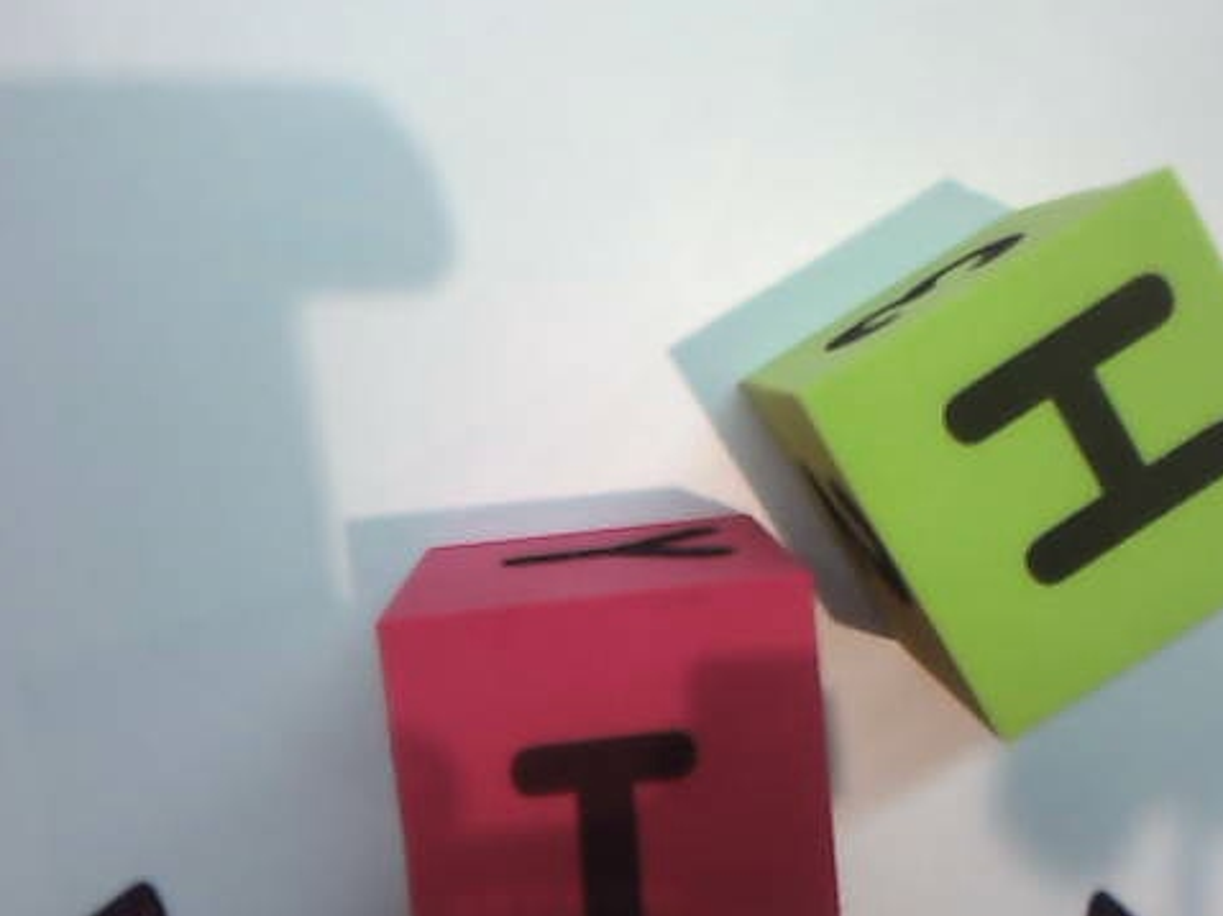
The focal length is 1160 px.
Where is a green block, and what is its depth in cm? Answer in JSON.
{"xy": [1055, 446], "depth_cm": 13.7}
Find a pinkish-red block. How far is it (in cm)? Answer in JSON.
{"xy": [605, 715], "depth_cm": 13.3}
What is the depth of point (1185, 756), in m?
0.20
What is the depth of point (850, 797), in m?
0.19
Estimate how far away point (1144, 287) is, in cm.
13.6
